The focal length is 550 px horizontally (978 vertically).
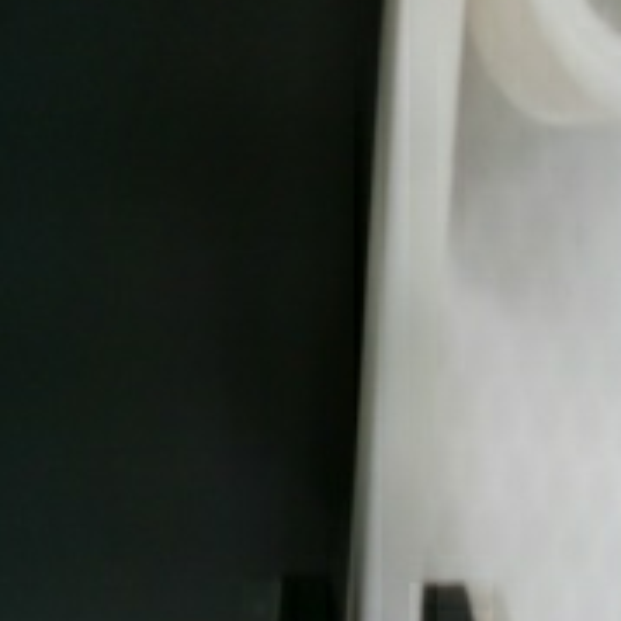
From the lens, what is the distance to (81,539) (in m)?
0.125

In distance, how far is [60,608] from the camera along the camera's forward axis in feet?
0.415

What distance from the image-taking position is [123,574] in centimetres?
12.5

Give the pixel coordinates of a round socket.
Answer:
(598, 32)

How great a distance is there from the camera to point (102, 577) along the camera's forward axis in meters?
0.126

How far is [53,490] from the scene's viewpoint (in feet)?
0.407

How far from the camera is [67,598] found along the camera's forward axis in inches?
4.97

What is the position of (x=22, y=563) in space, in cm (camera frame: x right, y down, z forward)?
(-6.5, 3.2, 12.6)

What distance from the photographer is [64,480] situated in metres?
0.124

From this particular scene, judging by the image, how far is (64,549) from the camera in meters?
0.125
